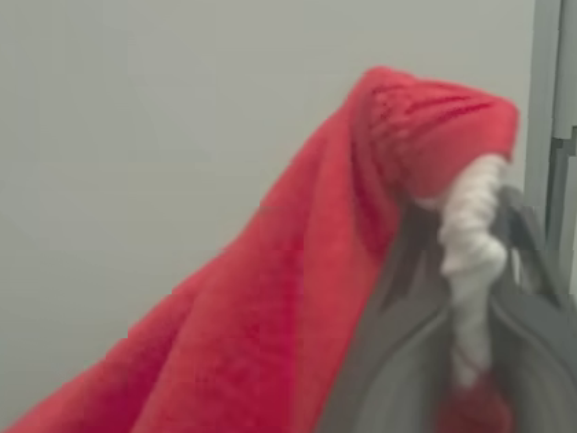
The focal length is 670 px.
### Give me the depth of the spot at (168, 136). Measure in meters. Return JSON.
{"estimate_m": 0.642}

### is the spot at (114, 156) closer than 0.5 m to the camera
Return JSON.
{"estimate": false}

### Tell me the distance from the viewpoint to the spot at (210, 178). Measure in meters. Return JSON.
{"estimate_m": 0.658}

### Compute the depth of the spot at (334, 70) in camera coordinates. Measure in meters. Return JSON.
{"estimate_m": 0.629}

